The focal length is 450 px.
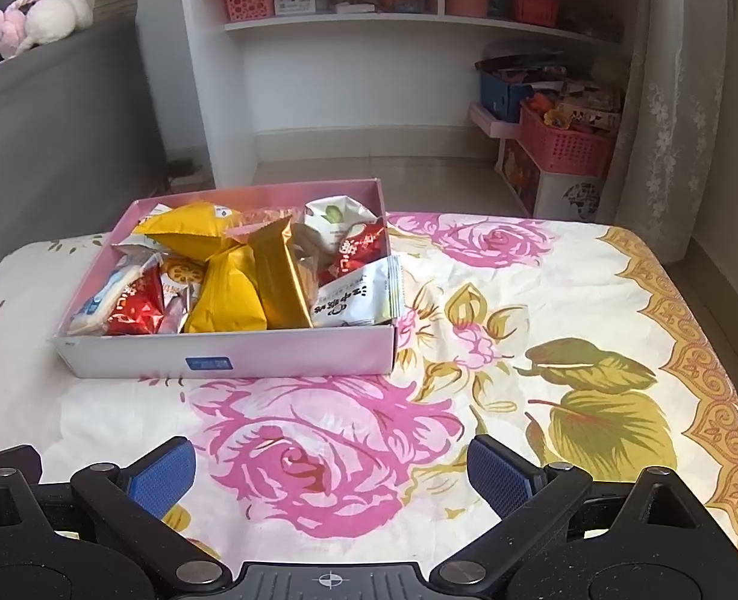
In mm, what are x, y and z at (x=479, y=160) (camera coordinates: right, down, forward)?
(341, -426, 1303)

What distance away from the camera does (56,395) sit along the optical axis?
289mm

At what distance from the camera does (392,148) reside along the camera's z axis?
50.56 inches

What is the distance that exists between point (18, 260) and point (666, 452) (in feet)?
2.223

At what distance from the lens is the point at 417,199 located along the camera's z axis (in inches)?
44.37

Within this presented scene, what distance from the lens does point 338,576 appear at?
0.178 feet

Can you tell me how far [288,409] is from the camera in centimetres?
28.6

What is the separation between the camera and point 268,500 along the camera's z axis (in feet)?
0.781

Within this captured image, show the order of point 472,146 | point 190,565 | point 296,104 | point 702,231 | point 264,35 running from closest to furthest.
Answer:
1. point 190,565
2. point 702,231
3. point 264,35
4. point 296,104
5. point 472,146

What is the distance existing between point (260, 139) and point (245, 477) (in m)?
1.165

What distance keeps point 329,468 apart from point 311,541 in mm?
48

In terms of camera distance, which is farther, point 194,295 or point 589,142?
point 589,142

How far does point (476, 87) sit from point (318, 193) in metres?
0.966

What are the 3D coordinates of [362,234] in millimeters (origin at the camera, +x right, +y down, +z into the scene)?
(-4, -50, 344)

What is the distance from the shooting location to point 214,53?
0.791 metres

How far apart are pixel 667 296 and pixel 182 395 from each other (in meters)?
0.443

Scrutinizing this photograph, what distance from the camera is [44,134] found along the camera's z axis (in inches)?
23.36

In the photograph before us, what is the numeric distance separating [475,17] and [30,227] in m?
1.007

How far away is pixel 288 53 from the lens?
1070 millimetres

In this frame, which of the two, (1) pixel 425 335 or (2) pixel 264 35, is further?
(2) pixel 264 35

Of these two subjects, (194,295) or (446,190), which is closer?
(194,295)

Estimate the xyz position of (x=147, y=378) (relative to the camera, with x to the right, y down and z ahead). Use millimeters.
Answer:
(-165, 57, 304)

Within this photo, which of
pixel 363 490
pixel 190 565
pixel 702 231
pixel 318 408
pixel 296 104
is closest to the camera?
pixel 190 565
